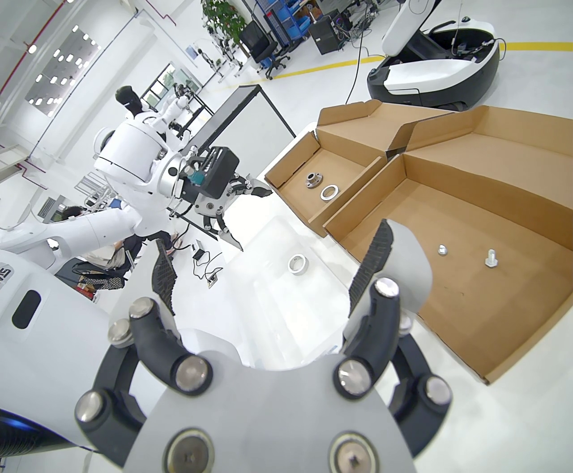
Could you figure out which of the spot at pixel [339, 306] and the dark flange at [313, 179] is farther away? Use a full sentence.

Checking the spot at pixel [339, 306] against the dark flange at [313, 179], the farther from the camera turns out to be the dark flange at [313, 179].

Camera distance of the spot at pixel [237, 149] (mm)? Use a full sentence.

From where the picture was taken, the spot at pixel [237, 149] is about 979 millimeters away.

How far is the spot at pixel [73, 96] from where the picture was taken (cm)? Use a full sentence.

The estimated depth of the spot at pixel [73, 96] from the camera is 464.2 centimeters.

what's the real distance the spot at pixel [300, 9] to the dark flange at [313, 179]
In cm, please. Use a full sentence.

The segment joining the spot at pixel [300, 9] and the dark flange at [313, 179] has a length of 546.1 centimeters.

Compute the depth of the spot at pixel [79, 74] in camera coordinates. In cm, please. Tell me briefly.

The spot at pixel [79, 74] sits 456.0 centimeters from the camera.

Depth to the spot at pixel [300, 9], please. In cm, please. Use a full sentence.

The spot at pixel [300, 9] is at a depth of 401.2 centimeters.

